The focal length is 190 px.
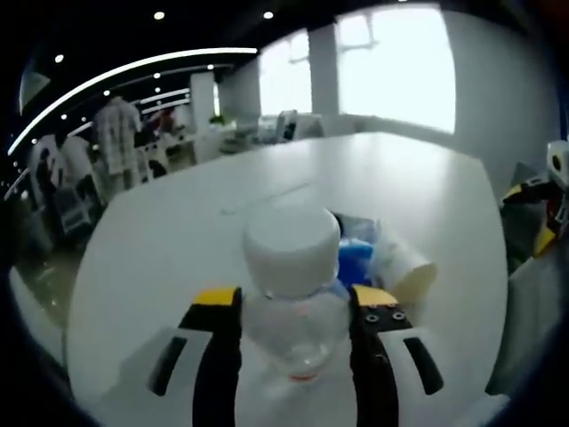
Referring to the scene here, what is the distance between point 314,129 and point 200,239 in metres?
2.239

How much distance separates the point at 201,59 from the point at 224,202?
521.3 centimetres

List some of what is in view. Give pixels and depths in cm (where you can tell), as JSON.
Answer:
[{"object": "crumpled blue bag", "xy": [359, 260], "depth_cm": 22.0}, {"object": "paper cup", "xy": [408, 265], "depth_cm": 17.5}, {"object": "white table", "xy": [178, 231], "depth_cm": 36.3}, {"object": "clear plastic bottle", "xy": [292, 251]}]

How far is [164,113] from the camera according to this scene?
157.56 inches

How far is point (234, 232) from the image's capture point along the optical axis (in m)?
0.356

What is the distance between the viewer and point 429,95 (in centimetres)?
142.0

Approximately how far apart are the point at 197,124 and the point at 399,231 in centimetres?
551.3

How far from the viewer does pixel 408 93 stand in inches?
64.17

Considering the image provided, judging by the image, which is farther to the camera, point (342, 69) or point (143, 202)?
point (342, 69)

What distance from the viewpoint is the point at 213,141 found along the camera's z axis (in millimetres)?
2690

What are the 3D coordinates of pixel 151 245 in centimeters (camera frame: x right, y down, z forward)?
(-30.0, 7.7, 31.6)

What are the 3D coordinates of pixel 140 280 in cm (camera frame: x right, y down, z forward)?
(-26.5, 12.3, 23.2)

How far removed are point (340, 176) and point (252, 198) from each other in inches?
11.47

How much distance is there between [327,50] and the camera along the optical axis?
2.131m

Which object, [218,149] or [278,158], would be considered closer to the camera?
[278,158]

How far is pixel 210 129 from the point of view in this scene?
9.546 feet

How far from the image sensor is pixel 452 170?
2.216 feet

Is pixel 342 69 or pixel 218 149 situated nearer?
pixel 342 69
